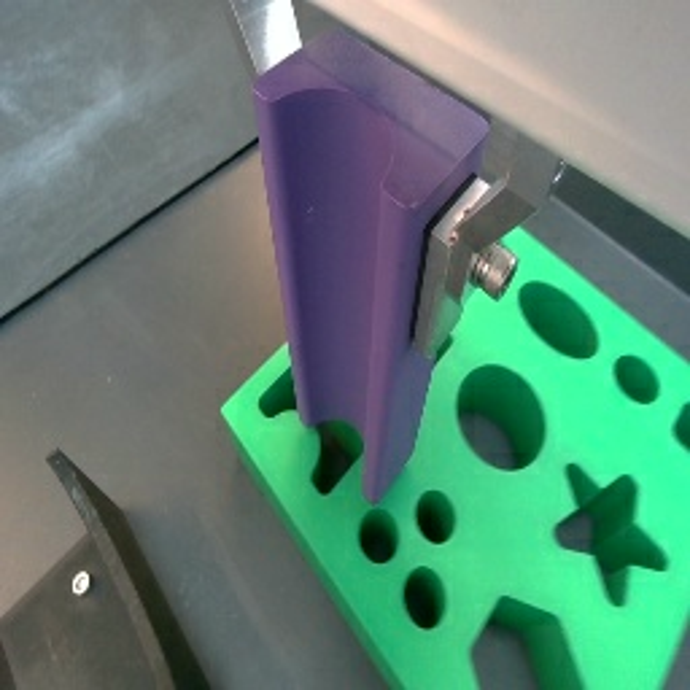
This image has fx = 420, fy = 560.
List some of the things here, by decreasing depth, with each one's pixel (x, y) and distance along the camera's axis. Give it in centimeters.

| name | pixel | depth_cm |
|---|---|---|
| black angle bracket | [101, 618] | 23.7 |
| green shape sorting board | [543, 499] | 22.1 |

